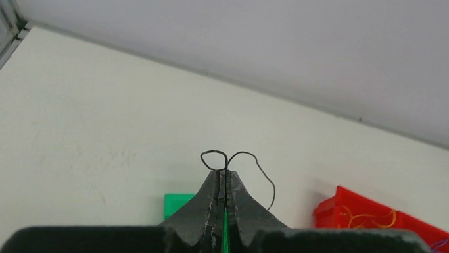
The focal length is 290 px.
[INFO] sideways move to the two-part red bin at 348,211: 21.9 cm right.
[INFO] remaining gripper advance to the two-part red bin at 348,211: 15.7 cm.
